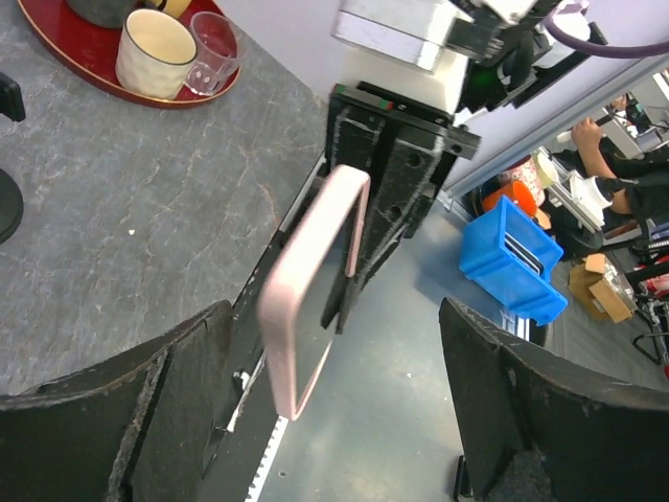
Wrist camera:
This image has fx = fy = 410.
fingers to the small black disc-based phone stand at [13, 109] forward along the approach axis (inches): 7.5
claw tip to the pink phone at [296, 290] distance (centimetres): 3.5
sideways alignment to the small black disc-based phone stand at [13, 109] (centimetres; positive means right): -23.9
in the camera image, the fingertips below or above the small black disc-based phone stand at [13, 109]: below
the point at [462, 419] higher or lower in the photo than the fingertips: lower
